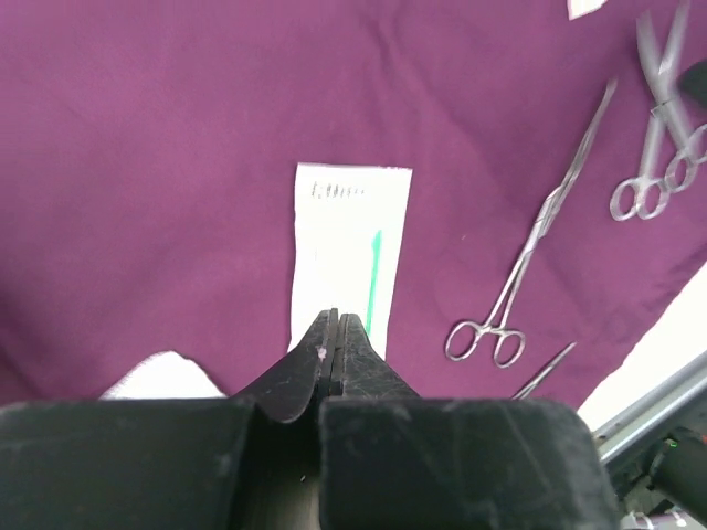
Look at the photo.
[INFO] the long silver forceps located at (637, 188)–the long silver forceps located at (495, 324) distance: 5.5 inches
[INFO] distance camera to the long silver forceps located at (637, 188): 11.7 inches
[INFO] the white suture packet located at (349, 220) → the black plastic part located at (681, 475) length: 15.1 inches
